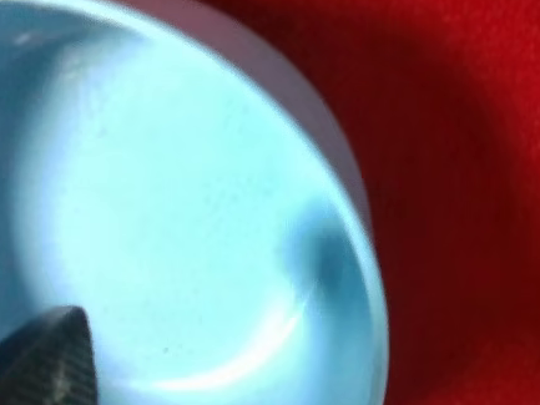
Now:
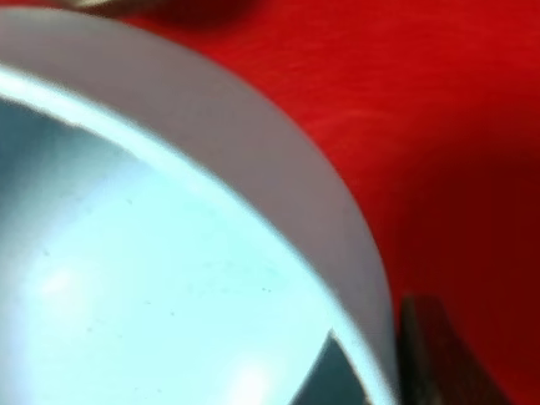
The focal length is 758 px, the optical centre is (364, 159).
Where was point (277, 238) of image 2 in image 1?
moved
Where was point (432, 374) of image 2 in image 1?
on the gripper
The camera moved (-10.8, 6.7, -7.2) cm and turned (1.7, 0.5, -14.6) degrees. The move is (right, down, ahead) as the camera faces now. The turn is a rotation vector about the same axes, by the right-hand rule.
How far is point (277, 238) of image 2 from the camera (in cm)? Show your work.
Same point in image 1: it moved, so can't triangulate
Depth by eye ≈ 8.0 cm
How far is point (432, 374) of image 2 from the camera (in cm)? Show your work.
Same point in image 1: it moves with the camera, so can't triangulate
Depth by eye ≈ 8.9 cm
